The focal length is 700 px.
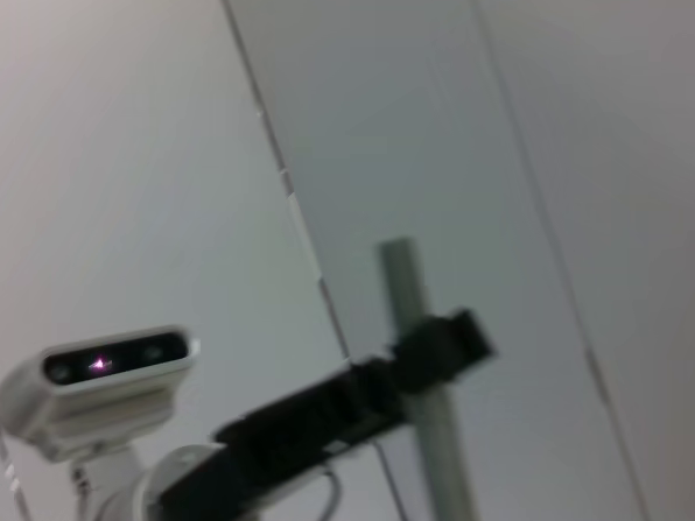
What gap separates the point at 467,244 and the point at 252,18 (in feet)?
1.41

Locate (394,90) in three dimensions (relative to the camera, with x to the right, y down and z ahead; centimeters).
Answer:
(4.6, -16.7, 69.6)

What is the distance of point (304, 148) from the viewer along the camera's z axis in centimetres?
87.3

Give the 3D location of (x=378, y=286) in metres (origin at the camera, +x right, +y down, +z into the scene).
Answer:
(0.036, 0.030, 0.818)

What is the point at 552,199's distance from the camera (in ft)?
1.87

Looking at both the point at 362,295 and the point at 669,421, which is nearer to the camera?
the point at 669,421

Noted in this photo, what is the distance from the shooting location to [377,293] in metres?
0.83

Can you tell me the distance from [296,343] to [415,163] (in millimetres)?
316

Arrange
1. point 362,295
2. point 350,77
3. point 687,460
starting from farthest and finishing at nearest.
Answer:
point 362,295
point 350,77
point 687,460

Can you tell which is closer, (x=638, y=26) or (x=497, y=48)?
(x=638, y=26)

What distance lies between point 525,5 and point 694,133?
165 mm

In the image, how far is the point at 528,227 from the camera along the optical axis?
1.962 ft

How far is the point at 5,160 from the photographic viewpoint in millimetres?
784

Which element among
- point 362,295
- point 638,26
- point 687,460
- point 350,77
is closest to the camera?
point 638,26

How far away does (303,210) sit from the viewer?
91.6cm

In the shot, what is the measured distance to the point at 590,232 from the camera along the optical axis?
547 millimetres

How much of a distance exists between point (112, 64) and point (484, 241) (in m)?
0.50

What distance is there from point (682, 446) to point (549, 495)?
178 millimetres

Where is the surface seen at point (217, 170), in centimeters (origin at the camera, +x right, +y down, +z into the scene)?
(-16.3, -11.3, 89.0)

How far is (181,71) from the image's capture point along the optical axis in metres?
0.89

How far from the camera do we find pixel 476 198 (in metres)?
0.64

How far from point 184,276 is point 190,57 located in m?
0.28

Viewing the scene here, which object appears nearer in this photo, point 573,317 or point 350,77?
point 573,317
